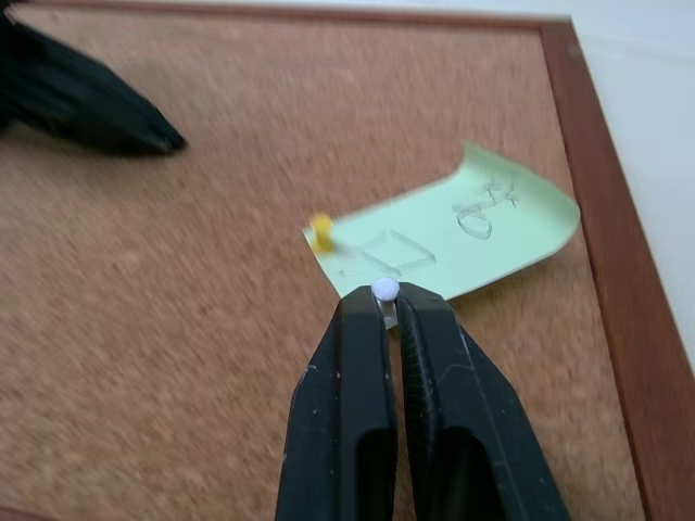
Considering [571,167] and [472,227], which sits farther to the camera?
[571,167]

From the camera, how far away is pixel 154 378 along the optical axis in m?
0.109

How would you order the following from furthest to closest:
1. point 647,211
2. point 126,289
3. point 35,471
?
point 647,211 > point 126,289 > point 35,471

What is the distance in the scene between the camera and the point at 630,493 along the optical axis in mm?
91

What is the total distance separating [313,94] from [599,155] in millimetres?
124

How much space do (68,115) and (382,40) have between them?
0.526 ft

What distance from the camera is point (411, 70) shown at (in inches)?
8.34

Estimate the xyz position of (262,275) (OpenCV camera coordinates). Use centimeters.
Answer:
(-2.4, 0.4, 13.0)

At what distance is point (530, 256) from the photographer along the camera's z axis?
12.8 cm

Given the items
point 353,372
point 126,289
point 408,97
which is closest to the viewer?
point 353,372

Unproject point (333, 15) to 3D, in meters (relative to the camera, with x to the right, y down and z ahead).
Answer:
(-0.004, -0.146, 0.252)

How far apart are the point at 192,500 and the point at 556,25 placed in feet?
0.920

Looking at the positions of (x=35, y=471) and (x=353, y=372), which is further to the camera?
(x=35, y=471)

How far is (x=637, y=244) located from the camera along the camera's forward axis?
133 millimetres

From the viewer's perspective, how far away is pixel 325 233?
13.2 cm

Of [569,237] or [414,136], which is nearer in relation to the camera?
[569,237]

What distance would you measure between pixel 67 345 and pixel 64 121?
9.1cm

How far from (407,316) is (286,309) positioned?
49 millimetres

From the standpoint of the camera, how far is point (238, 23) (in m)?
0.254

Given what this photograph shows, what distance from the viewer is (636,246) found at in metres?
0.132

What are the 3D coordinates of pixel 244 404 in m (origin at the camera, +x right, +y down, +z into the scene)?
(-0.024, 0.035, 0.105)

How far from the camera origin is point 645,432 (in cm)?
9.7
